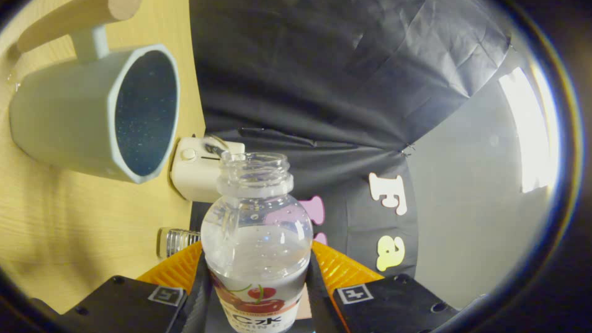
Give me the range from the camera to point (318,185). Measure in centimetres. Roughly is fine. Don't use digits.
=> One hundred eight centimetres.
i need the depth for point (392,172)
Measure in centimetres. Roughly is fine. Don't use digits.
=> One hundred thirty-five centimetres.
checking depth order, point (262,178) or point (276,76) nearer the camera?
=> Point (262,178).
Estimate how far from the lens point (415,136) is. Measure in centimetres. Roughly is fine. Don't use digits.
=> One hundred twenty-five centimetres.
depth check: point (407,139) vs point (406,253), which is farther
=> Point (407,139).
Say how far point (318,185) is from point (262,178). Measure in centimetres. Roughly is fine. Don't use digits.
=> One hundred centimetres.
